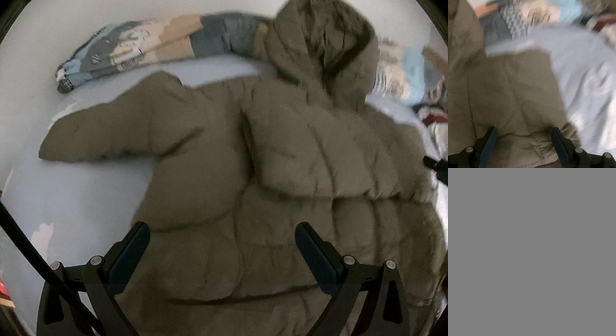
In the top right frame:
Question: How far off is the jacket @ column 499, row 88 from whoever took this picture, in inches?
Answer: Depth: 5.8 inches.

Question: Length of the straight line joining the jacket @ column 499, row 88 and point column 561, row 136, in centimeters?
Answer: roughly 10.5 centimeters

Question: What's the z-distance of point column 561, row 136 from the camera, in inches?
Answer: 3.5 inches from the camera.

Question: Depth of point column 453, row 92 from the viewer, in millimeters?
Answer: I'd estimate 156 millimeters.

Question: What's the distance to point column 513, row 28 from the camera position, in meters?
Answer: Roughly 0.331 meters from the viewpoint.

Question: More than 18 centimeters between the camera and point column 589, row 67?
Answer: Yes.

